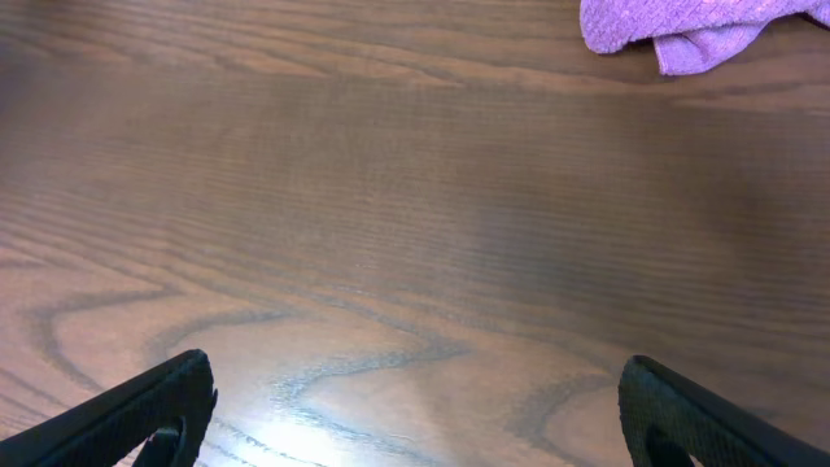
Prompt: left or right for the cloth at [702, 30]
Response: Right.

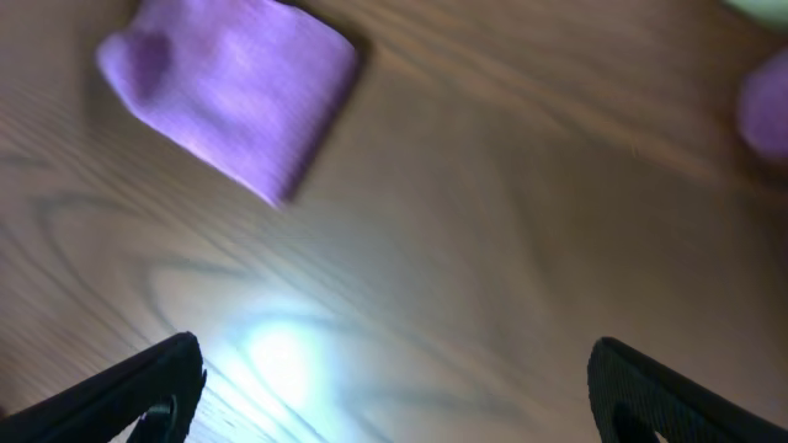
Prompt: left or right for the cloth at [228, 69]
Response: Left.

